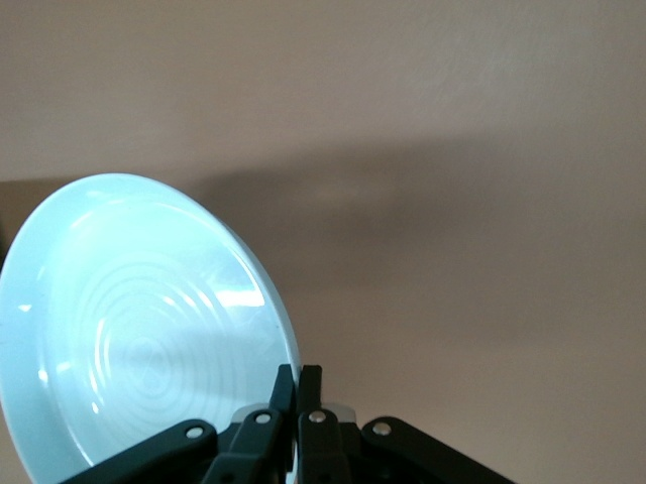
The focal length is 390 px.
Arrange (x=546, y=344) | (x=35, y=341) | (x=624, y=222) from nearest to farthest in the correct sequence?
1. (x=35, y=341)
2. (x=624, y=222)
3. (x=546, y=344)

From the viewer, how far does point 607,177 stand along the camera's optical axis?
0.305 m

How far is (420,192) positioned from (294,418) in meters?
0.248

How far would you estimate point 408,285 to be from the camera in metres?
0.363

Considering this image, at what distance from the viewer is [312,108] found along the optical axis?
1.092 feet

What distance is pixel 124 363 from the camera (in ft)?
0.657

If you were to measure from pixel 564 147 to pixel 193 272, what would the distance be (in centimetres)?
29.2

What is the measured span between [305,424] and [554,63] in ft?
1.026

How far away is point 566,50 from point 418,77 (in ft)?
0.353

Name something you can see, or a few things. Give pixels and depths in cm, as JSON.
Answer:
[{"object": "plate", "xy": [141, 322], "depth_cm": 19.5}]

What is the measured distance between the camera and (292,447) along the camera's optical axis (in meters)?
0.130

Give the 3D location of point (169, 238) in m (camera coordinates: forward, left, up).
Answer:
(0.181, 0.073, 0.002)

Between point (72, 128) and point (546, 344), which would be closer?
point (546, 344)

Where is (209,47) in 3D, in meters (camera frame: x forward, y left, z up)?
(0.334, 0.100, 0.169)

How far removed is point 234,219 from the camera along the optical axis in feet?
1.237

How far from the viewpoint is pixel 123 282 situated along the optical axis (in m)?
0.194

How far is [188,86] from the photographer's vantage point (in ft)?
1.138

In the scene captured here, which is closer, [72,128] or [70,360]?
[70,360]
